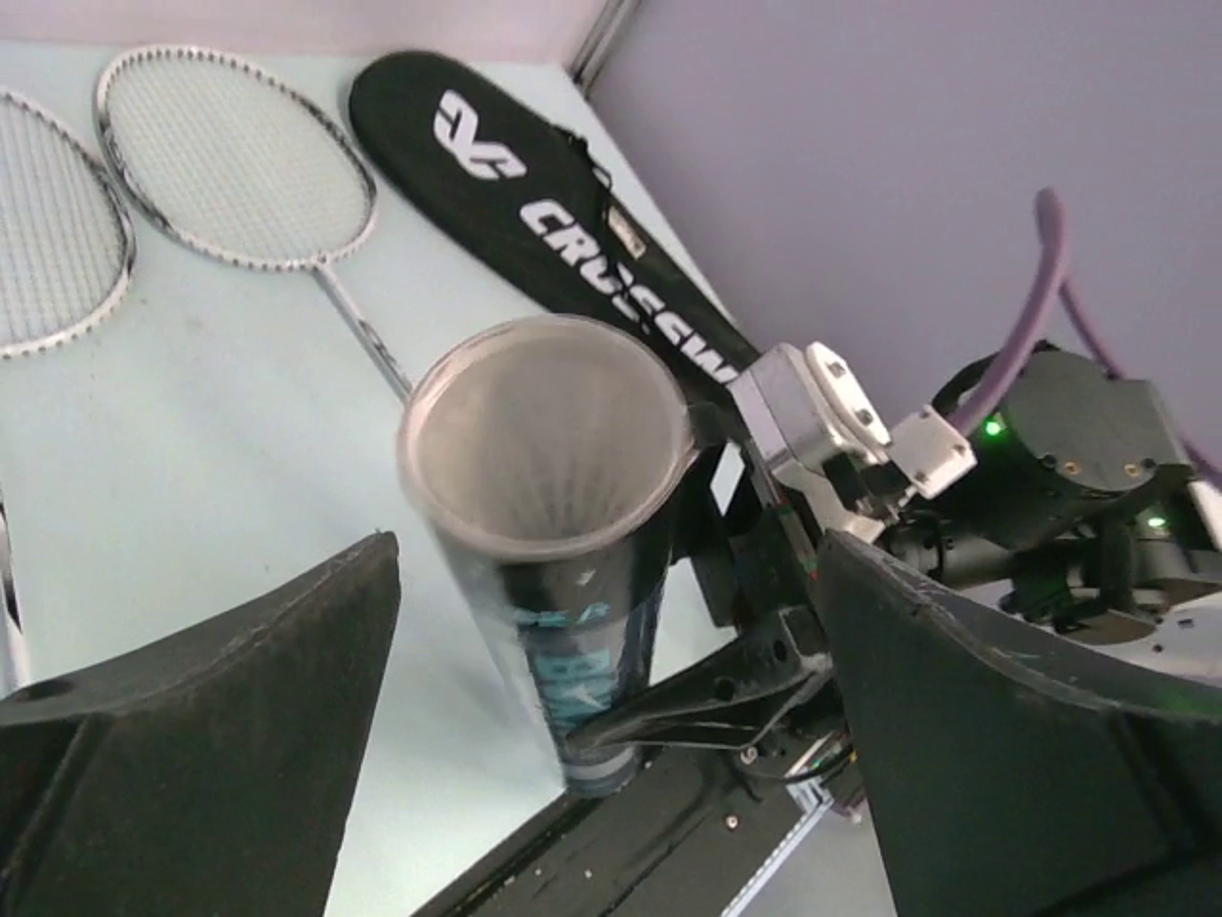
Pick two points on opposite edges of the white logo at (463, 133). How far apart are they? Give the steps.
True span: about 9.5 cm
Opposite edges: (440, 107), (502, 177)
Apparent span = sqrt((502 - 440)^2 + (177 - 107)^2) = 94 px
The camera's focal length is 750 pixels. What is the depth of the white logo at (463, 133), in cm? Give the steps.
Distance from the camera = focal length * true span / apparent span = 750 * 9.5 / 94 = 75.8 cm
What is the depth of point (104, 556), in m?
0.45
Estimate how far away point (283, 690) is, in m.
0.10
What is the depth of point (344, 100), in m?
0.72
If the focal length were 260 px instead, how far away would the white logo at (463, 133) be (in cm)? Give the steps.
Distance from the camera = focal length * true span / apparent span = 260 * 9.5 / 94 = 26.3 cm
